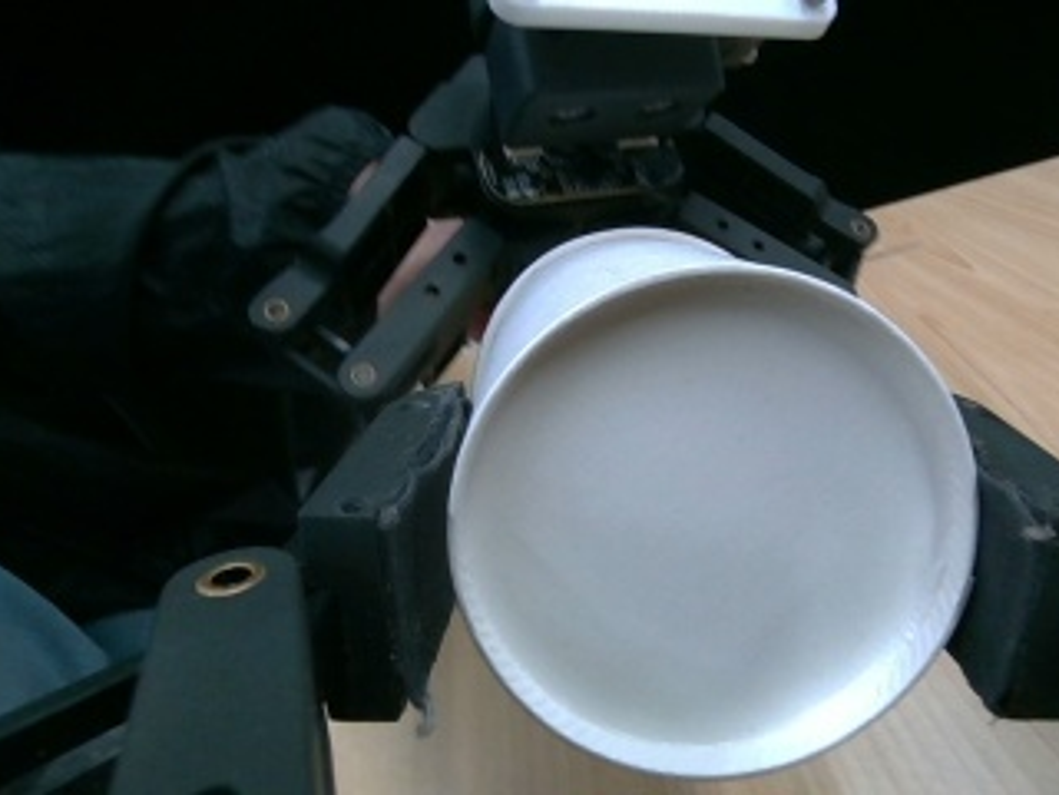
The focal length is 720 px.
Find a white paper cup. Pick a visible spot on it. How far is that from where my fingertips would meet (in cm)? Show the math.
Where the fingertips would meet: pixel (673, 439), depth ≈ 11.2 cm
White paper cup: pixel (713, 521), depth ≈ 8.0 cm
Forward = object depth − fingertip depth = 8.0 − 11.2 = -3.2 cm
Right of the fingertips ≈ 0.2 cm
Down from the fingertips ≈ 0.7 cm
Distance = √(forward² + right² + down²) = √((-3.2)² + 0.2² + 0.7²) = 3.3 cm
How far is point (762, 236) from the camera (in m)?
0.17
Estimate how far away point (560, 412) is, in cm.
7.8
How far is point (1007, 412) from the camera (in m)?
0.33
